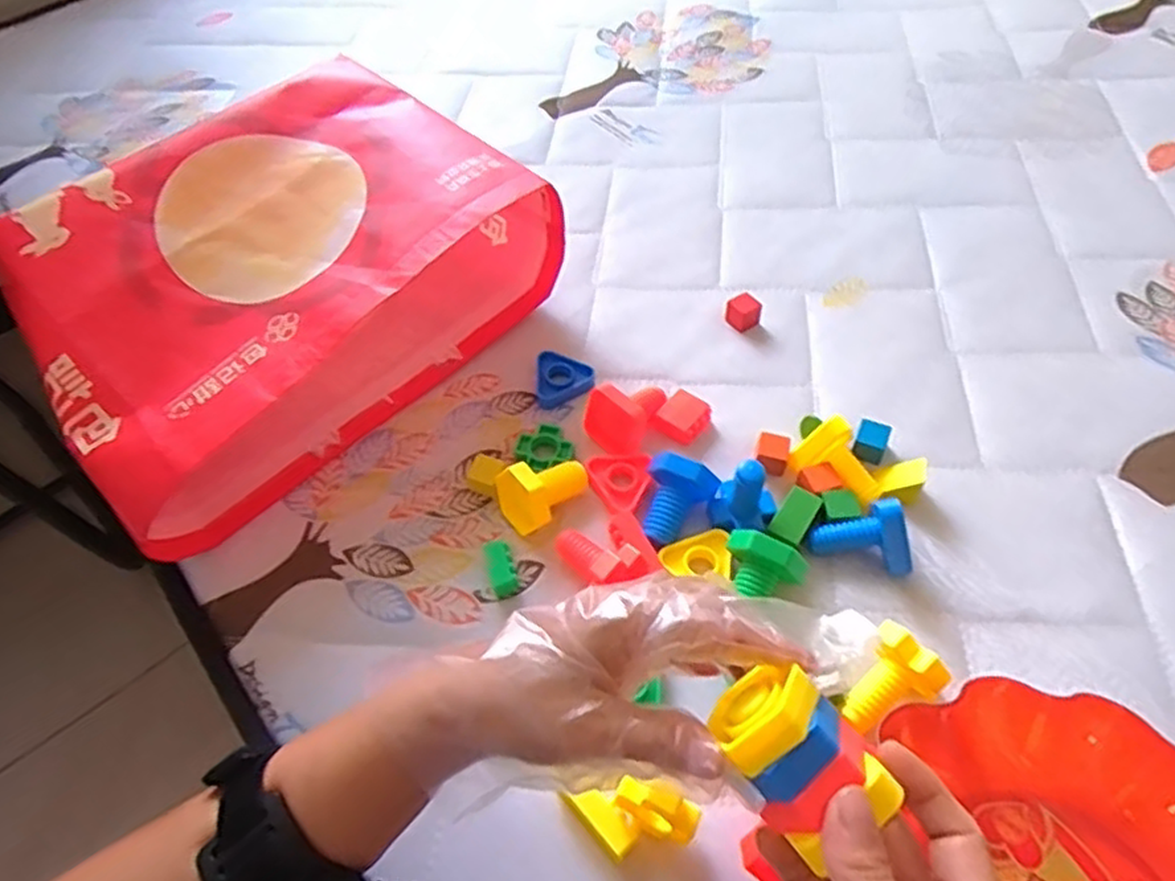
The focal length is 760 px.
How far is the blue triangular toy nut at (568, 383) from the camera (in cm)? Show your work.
Edges: (549, 350), (549, 410)
True span: about 4.4 cm
Span in the image = 410 - 350 = 60 px
Distance = focal length * true span / span in the image = 760 * 4.4 / 60 = 55.7 cm
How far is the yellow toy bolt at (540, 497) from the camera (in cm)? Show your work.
Edges: (495, 488), (588, 488)
True span: about 6.1 cm
Span in the image = 588 - 495 = 93 px
Distance = focal length * true span / span in the image = 760 * 6.1 / 93 = 49.8 cm
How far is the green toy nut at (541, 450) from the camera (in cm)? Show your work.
Edges: (514, 448), (575, 448)
True span: about 4.3 cm
Span in the image = 575 - 514 = 61 px
Distance = focal length * true span / span in the image = 760 * 4.3 / 61 = 53.6 cm
